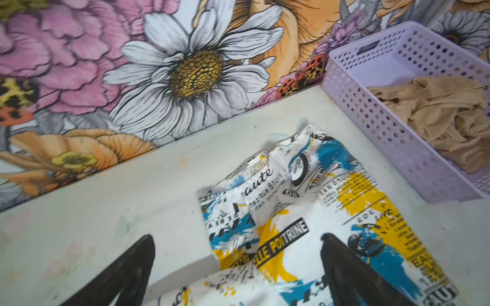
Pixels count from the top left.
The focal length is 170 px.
Q: Measure the gap from the fingertips to the lavender perforated basket at x=371, y=111. Tell me briefly.
A: About 38.0 centimeters straight-line.
Q: Work out how far the gripper fingertips are from the printed cloth at x=305, y=212. Tell me briefly.
A: Looks like 18.2 centimeters.
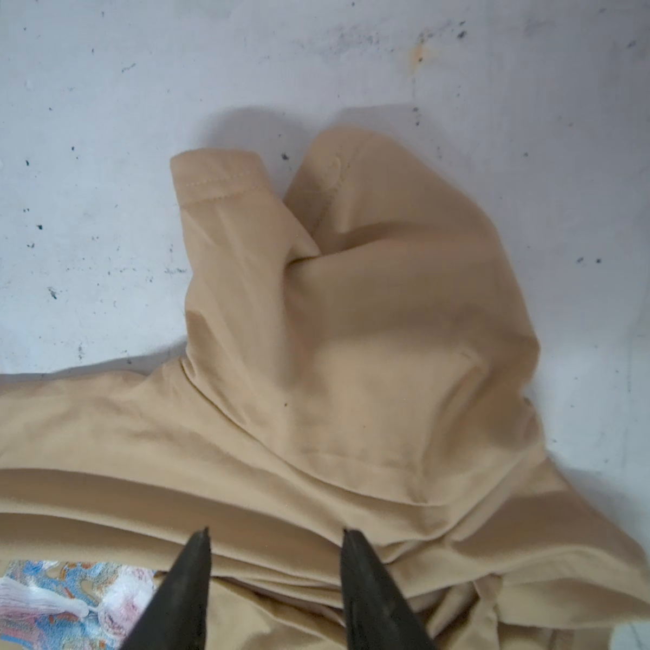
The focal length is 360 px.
Q: Measure the gap from the fingertips to the folded-up sleeve at x=328, y=280. Tell me briefly.
A: About 9.3 centimeters straight-line.
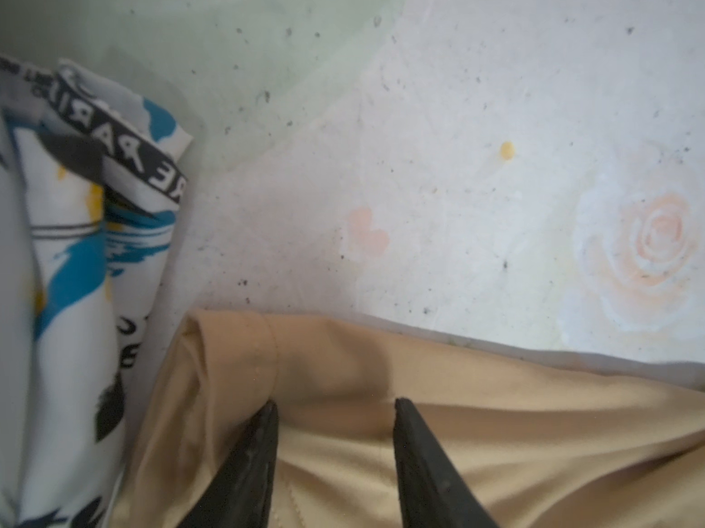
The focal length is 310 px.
Q: Measure the gap from the fingertips to the printed garment at x=68, y=266. Tell me briefly.
A: About 7.8 centimeters straight-line.
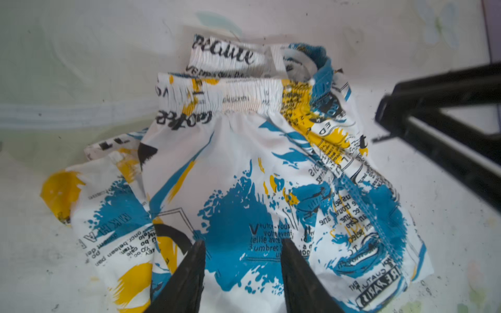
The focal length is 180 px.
Q: Measure the gap from the fingertips to the elastic waistband at x=230, y=97. Tell me briefly.
A: About 10.5 centimeters straight-line.
